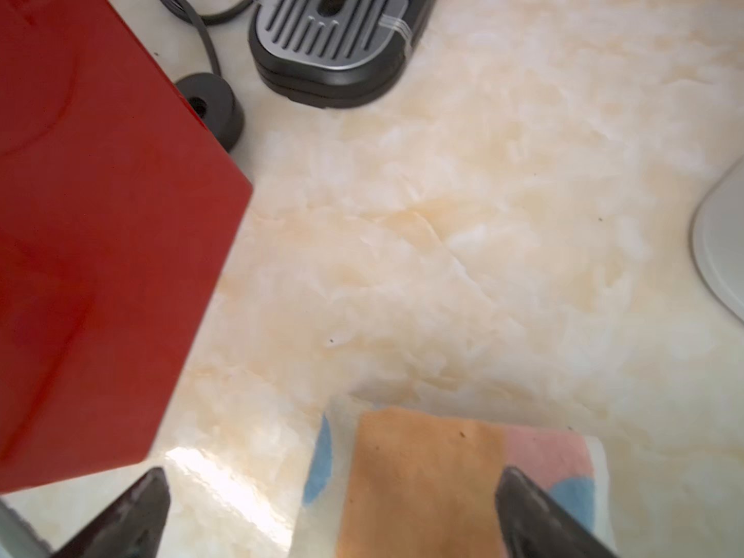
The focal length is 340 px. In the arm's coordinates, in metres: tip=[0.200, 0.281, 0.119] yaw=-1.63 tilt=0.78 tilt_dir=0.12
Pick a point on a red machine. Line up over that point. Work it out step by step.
Red machine: at (50, 196)
Where the gripper would land: (356, 464)
Gap right in the image ≈ -0.100 m
Gap up in the image ≈ 0.087 m
Image right, in the arm's axes = (cos(yaw), sin(yaw)) = (cos(-1.63), sin(-1.63)) = (-0.059, -0.998)
Image up, in the arm's axes = (-sin(yaw), cos(yaw)) = (0.998, -0.059)
Move = gap right × image right + gap up × image up = -0.100 × (-0.059, -0.998) + 0.087 × (0.998, -0.059) = (0.093, 0.095) m
Goal = tip + move = (0.200, 0.281) + (0.093, 0.095) = (0.293, 0.376) m
Distance to move = √(0.093² + 0.095²) = 0.133 m
Lined up before the move (within 0.02 m)? 0.133 ≥ 0.02, so no
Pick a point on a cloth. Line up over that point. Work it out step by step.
Cloth: at (396, 540)
Where the gripper would land: (356, 464)
Gap right in the image ≈ 0.015 m
Gap up in the image ≈ -0.025 m
Image right, in the arm's axes = (cos(yaw), sin(yaw)) = (cos(-1.63), sin(-1.63)) = (-0.059, -0.998)
Image up, in the arm's axes = (-sin(yaw), cos(yaw)) = (0.998, -0.059)
Move = gap right × image right + gap up × image up = 0.015 × (-0.059, -0.998) + (-0.025) × (0.998, -0.059) = (-0.026, -0.013) m
Goal = tip + move = (0.200, 0.281) + (-0.026, -0.013) = (0.174, 0.268) m
Distance to move = √((-0.026)² + (-0.013)²) = 0.029 m
Lined up before the move (within 0.02 m)? 0.029 ≥ 0.02, so no
